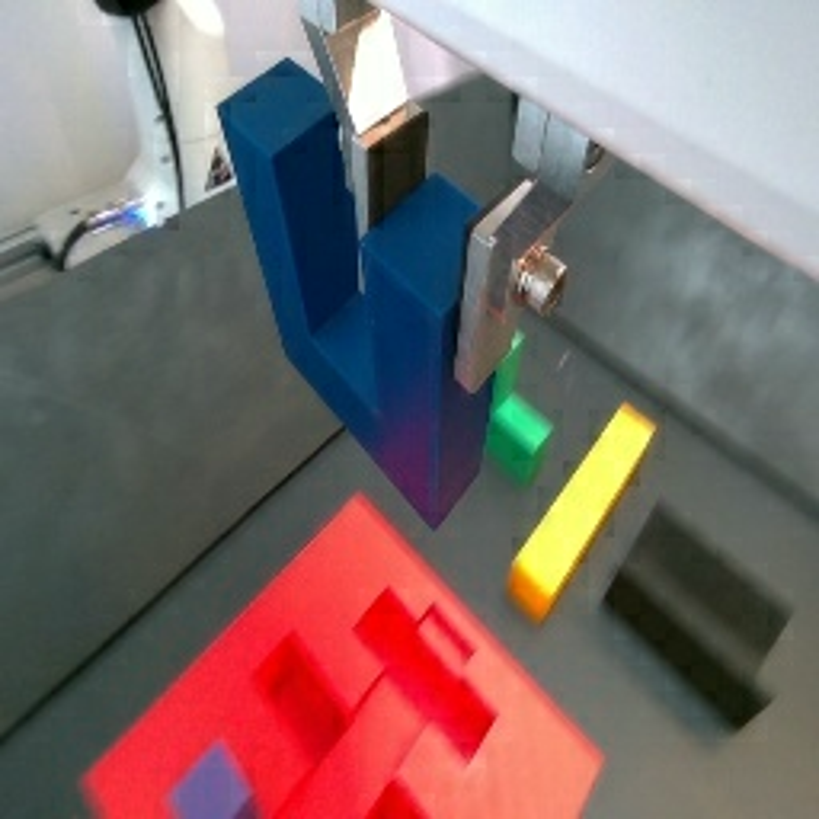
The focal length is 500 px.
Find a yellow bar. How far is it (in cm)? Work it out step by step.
Position in the image: (551, 555)
Edge pixels: (518, 606), (639, 414)
Apparent span = sqrt((639 - 518)^2 + (606 - 414)^2) = 227 px
True span ≈ 20.9 cm
Depth = focal length * true span / apparent span = 500 * 20.9 / 227 = 46.0 cm
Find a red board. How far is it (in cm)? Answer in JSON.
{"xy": [356, 683], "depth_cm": 34.1}
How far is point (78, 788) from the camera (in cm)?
34.5
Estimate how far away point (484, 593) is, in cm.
44.3
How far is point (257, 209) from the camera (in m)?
0.18
